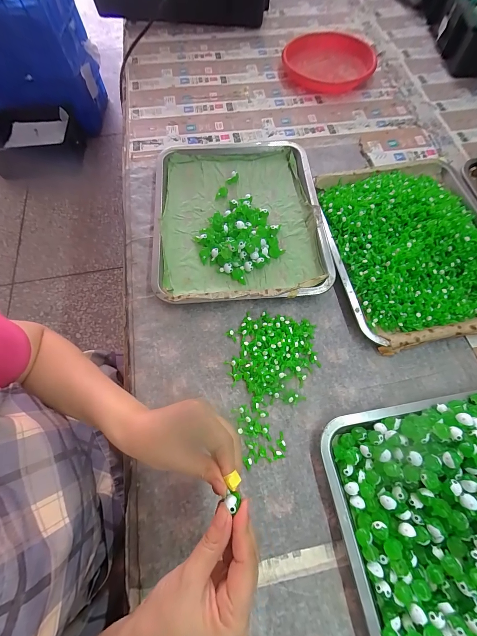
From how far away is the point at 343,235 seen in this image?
415 millimetres

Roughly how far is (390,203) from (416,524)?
40.6cm

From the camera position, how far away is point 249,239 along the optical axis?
0.412m

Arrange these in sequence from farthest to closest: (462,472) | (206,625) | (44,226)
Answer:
1. (44,226)
2. (462,472)
3. (206,625)

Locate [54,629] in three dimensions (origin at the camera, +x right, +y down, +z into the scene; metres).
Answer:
(-0.134, 0.227, 0.201)

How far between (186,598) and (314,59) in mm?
889

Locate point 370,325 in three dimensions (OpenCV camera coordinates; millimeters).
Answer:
(183, 11, 382)

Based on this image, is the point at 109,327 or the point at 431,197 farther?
the point at 109,327

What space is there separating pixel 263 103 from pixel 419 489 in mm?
697

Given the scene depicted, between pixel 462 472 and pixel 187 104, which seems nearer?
pixel 462 472

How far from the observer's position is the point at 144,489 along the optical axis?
31.0 centimetres

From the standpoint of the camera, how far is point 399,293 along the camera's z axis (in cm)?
37.4

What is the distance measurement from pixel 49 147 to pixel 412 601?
2025 millimetres

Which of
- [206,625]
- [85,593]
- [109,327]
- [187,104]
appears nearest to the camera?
[206,625]

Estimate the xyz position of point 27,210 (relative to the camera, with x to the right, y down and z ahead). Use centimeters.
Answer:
(-108.1, -55.0, 141.4)

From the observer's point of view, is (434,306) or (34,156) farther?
(34,156)

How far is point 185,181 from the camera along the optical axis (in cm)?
48.3

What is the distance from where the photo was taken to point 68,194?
4.912ft

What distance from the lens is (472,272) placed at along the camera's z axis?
1.269 ft

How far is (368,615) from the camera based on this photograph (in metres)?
0.254

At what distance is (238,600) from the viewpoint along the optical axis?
0.189 m

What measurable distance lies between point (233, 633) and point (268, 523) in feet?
0.409

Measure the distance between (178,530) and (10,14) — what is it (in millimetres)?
2138
